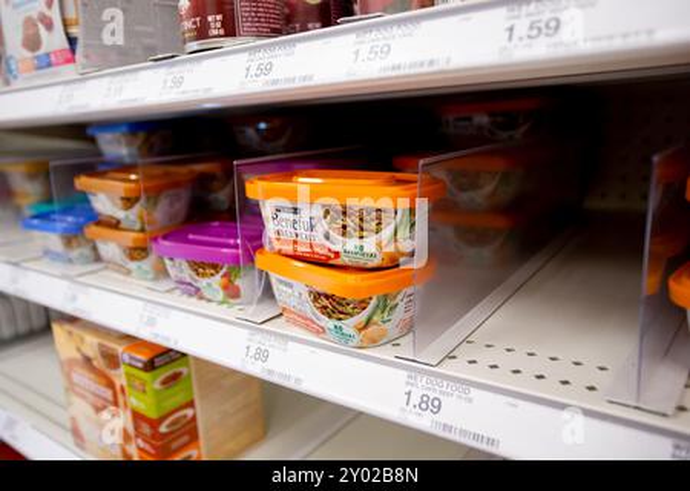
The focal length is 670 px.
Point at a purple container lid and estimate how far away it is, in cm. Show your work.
Position in the image: (212, 243)
Edge pixels: (154, 244), (261, 241)
Size in pixels = √((261 − 154)² + (244 − 241)²) = 107 px
Physical size ≈ 9.7 cm
Distance = focal length × physical size ÷ size in pixels = 670 × 9.7 ÷ 107 = 60.7 cm
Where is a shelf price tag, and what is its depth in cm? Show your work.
Position in the image: (396, 51)
Edge pixels: (344, 54), (448, 46)
Size in pixels = √((448 − 344)² + (54 − 46)²) = 104 px
Physical size ≈ 6.3 cm
Distance = focal length × physical size ÷ size in pixels = 670 × 6.3 ÷ 104 = 40.6 cm
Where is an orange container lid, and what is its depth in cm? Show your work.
Position in the image: (345, 187)
Edge pixels: (246, 184), (445, 187)
Size in pixels = √((445 − 246)² + (187 − 184)²) = 199 px
Physical size ≈ 14.0 cm
Distance = focal length × physical size ÷ size in pixels = 670 × 14.0 ÷ 199 = 47.1 cm
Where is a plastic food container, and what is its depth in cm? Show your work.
Position in the image: (342, 215)
Edge pixels: (261, 212), (442, 195)
Size in pixels = √((442 − 261)² + (212 − 195)²) = 182 px
Physical size ≈ 12.7 cm
Distance = focal length × physical size ÷ size in pixels = 670 × 12.7 ÷ 182 = 46.8 cm
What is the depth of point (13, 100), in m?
0.657
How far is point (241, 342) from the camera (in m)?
0.515
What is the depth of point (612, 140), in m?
0.812
